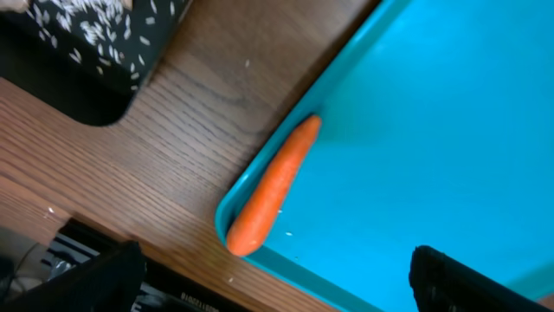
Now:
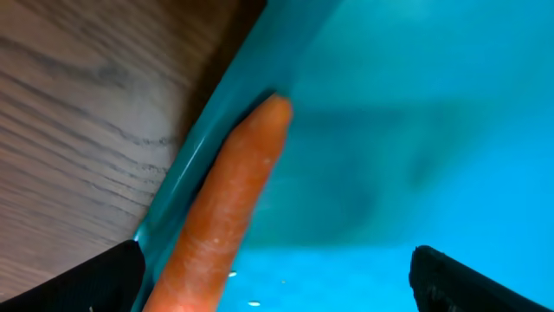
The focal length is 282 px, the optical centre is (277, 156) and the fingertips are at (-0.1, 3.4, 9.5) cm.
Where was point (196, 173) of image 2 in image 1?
[274, 148]
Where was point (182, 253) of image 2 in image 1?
[264, 186]
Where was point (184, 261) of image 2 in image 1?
[265, 190]
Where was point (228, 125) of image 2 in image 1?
[293, 126]
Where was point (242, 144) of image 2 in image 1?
[299, 134]
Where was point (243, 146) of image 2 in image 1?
[299, 135]
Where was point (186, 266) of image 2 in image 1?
[266, 192]
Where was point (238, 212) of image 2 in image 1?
[294, 166]
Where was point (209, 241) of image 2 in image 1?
[278, 179]
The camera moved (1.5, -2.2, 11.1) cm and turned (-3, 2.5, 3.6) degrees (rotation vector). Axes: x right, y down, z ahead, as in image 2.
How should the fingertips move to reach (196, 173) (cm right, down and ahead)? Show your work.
In image 1: (274, 148)
Lens distortion: small
Corrected for the turn = (274, 148) rotated by (3, -2.5, -3.6) degrees = (261, 134)
Disparity in x = 261 - 196 = 65 px
Pixels from centre = 261 - 277 = -16 px
Depth = (focal length * move right - pixels from centre * move ahead) / disparity = (282 * 1.5 - (-16) * 11.1) / 65 = (423 - (-177.6)) / 65 = 600.6 / 65 = 9.2 cm
Right of the camera = (x - centre x) * depth / focal length = (196 - 277) * 9.2 / 282 = -2.6 cm
Down from the camera = (y - centre y) * depth / focal length = (173 - 156) * 9.2 / 282 = 0.6 cm
Offset = (right, down, depth) - fingertips = (-2.6, 0.6, 9.2) - (-0.1, 3.4, 9.5) = (-2.5, -2.8, -0.3) cm
Between the fingers? no
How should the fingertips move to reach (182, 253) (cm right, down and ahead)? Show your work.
In image 1: (264, 186)
Lens distortion: small
Corrected for the turn = (264, 186) rotated by (3, -2.5, -3.6) degrees = (253, 172)
Disparity in y = 172 - 253 = -81 px
Pixels from centre = 172 - 156 = 16 px
Depth = (focal length * move down - pixels from centre * move ahead) / disparity = (282 * (-2.2) - 16 * 11.1) / (-81) = (-620.4 - 177.6) / (-81) = -798 / (-81) = 9.9 cm
Right of the camera = (x - centre x) * depth / focal length = (182 - 277) * 9.9 / 282 = -3.3 cm
Down from the camera = (y - centre y) * depth / focal length = (253 - 156) * 9.9 / 282 = 3.4 cm
Offset = (right, down, depth) - fingertips = (-3.3, 3.4, 9.9) - (-0.1, 3.4, 9.5) = (-3.2, 0.0, 0.4) cm
Between the fingers? maybe
